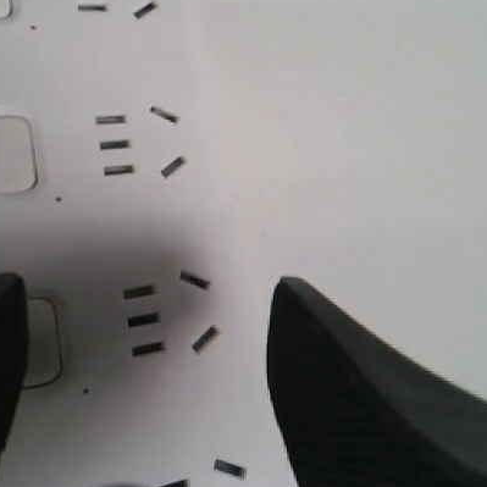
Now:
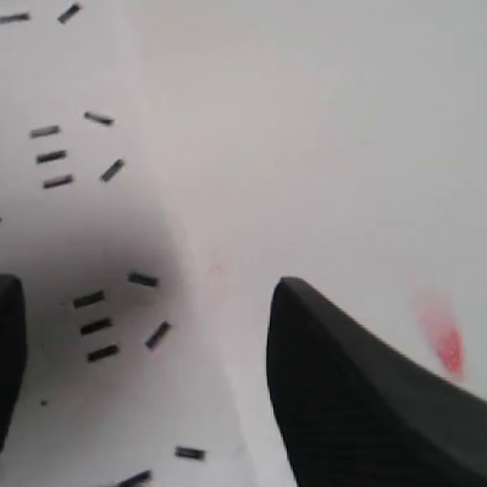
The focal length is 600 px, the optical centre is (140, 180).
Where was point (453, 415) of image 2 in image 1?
on the gripper
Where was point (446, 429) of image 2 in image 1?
on the gripper
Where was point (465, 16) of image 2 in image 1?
out of view
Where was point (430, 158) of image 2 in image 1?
out of view
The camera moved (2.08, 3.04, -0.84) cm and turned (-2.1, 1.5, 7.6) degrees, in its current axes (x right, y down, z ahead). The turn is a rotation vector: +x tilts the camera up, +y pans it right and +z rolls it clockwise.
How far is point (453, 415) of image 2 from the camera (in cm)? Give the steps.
In image 1: it moves with the camera, so can't triangulate
Depth by eye ≈ 6.9 cm
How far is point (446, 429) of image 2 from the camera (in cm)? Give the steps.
In image 1: it moves with the camera, so can't triangulate
Depth by eye ≈ 6.6 cm
